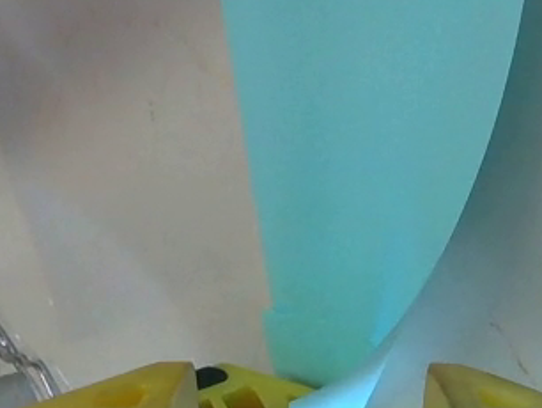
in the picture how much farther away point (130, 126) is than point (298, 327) Approximately 4.6 centimeters.
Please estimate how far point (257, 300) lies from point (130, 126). Roughly 8.4 centimeters.
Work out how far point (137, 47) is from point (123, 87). 2.3 centimeters
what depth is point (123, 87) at The depth is 25.8 centimeters.
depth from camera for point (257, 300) Approximately 23.2 centimeters.
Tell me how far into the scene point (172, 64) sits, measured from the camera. About 22.7 centimeters from the camera.
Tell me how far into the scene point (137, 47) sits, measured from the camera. Close to 24.1 centimeters.
